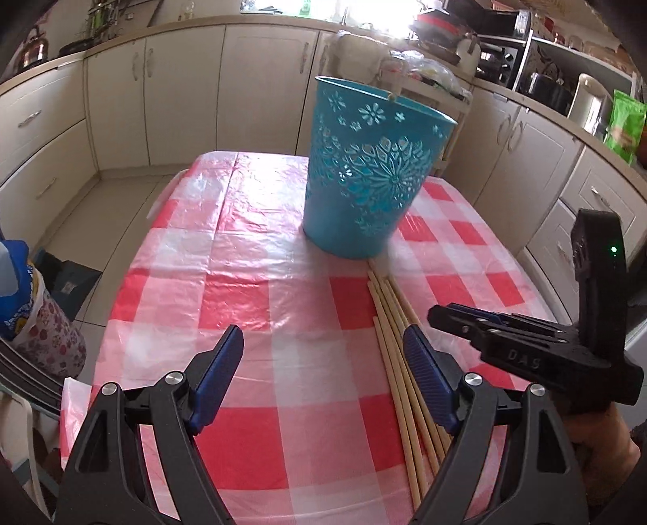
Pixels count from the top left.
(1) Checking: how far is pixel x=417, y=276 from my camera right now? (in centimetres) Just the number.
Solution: 25.9
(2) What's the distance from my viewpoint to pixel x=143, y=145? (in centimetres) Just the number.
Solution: 88.4
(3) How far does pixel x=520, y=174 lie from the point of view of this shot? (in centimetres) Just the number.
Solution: 66.8
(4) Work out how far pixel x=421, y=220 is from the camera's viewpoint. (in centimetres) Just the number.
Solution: 34.2
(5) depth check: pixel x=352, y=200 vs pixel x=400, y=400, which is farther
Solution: pixel x=352, y=200
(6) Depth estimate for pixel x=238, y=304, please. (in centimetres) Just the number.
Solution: 19.1
